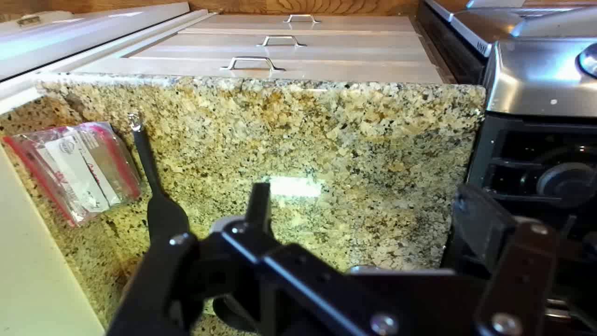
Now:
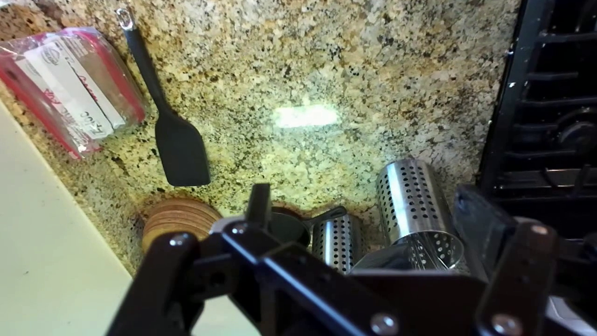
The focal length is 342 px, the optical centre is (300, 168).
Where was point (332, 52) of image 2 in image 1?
[307, 171]
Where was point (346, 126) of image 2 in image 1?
[316, 229]
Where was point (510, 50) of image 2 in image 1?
hidden
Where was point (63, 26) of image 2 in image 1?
[84, 117]
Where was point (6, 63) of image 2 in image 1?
[27, 147]
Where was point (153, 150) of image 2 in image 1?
[143, 221]
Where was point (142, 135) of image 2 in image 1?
[135, 207]
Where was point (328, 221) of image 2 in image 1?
hidden
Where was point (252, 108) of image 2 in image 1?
[234, 202]
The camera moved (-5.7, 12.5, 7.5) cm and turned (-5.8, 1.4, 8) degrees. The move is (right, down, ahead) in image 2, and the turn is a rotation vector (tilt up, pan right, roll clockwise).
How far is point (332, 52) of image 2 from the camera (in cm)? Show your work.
In image 1: (307, 171)
Lens distortion: small
With the camera's turn undone = (307, 171) rotated by (5.8, -1.4, -8) degrees = (297, 136)
Shift in y = 136 − 52 = 84 px
Pixels from centre = 136 − 168 = -32 px
Depth = (focal length × move down − pixels from centre × move ahead) ÷ shift = (342 × 12.5 − (-32) × 7.5) ÷ 84 = (4275 − (-240)) ÷ 84 = 4515 ÷ 84 = 53.8 cm
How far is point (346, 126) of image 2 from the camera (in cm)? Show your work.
In image 1: (316, 229)
Lens distortion: small
With the camera's turn undone = (316, 229) rotated by (5.8, -1.4, -8) degrees = (313, 192)
Shift in y = 192 − 126 = 66 px
Pixels from centre = 192 − 168 = 24 px
Depth = (focal length × move down − pixels from centre × move ahead) ÷ shift = (342 × 12.5 − 24 × 7.5) ÷ 66 = (4275 − 180) ÷ 66 = 4095 ÷ 66 = 62.0 cm
